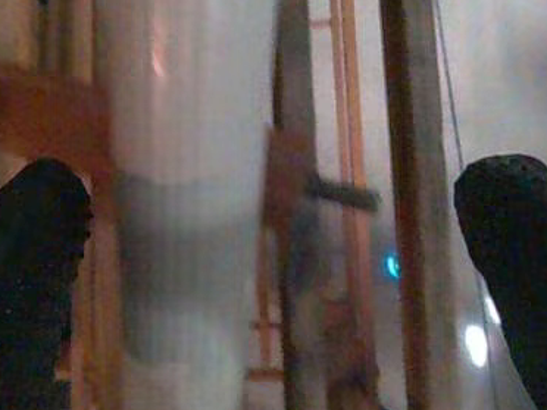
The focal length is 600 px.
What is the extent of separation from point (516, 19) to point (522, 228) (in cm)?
56.2

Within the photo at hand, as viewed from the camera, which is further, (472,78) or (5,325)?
(472,78)

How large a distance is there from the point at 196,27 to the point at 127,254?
3.5 centimetres

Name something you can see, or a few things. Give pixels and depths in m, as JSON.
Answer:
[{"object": "white broom pole", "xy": [181, 88], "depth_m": 0.079}]

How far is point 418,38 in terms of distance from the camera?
11.9 centimetres

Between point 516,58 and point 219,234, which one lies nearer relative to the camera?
point 219,234

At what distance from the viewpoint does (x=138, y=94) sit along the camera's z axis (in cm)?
8.0

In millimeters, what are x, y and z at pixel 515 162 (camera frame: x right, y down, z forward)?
(38, -7, 98)

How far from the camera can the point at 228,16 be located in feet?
0.252

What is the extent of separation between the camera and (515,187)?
0.303 ft

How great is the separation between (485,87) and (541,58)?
0.193ft

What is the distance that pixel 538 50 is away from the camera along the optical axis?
58.0 cm

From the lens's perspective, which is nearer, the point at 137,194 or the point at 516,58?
the point at 137,194

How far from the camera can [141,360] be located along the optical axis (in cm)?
9.5

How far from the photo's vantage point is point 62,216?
0.092 metres

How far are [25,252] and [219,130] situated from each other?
3.0cm

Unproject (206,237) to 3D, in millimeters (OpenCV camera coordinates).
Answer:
(-10, 4, 86)

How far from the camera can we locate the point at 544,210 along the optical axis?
85 mm
